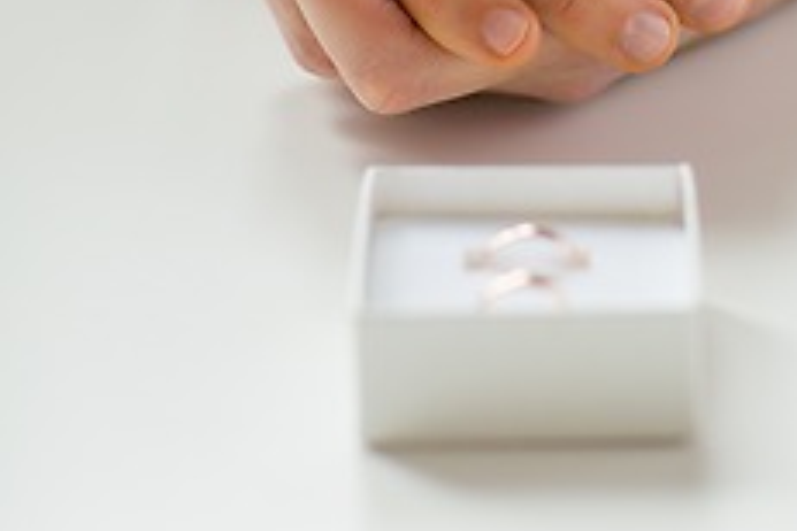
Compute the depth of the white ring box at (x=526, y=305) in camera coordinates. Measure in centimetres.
Close to 70.7 cm.
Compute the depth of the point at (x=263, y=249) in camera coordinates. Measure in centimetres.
Close to 76.2 cm.
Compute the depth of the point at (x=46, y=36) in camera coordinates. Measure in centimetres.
Close to 84.1 cm.
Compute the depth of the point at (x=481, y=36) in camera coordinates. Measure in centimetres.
Close to 78.2 cm.
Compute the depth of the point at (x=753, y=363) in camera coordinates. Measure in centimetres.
Close to 72.7 cm.
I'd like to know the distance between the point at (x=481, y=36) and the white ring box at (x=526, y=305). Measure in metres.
It's about 0.086 m.
